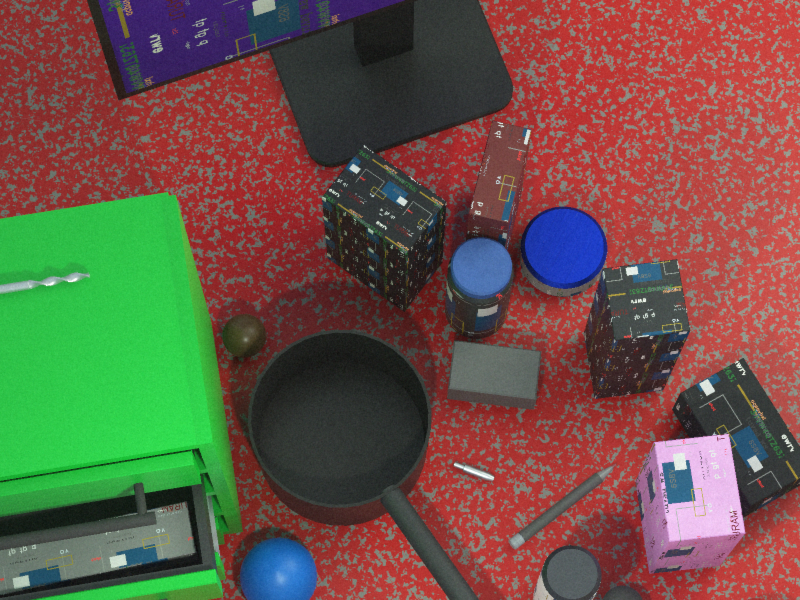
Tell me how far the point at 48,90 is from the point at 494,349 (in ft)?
1.749

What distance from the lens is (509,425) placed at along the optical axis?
2097 mm

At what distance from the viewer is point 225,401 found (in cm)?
210.3

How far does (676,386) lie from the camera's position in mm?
2109

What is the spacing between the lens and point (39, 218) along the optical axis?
5.830 feet

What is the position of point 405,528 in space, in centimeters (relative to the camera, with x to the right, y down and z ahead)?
(0.5, 20.8, 196.6)

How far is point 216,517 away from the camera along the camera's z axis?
1.983 meters

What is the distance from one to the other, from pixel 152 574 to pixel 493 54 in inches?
27.25

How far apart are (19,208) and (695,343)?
0.684 metres

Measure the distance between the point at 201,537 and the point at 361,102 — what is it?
1.839 feet

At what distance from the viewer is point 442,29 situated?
2.211 metres

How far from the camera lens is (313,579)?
6.567 feet

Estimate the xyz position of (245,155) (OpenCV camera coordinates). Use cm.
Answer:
(-15.6, -14.6, 218.0)

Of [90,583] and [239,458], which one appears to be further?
[239,458]

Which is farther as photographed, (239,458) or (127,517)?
(239,458)

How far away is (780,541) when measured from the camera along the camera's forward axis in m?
2.063

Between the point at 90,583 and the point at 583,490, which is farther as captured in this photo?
the point at 583,490
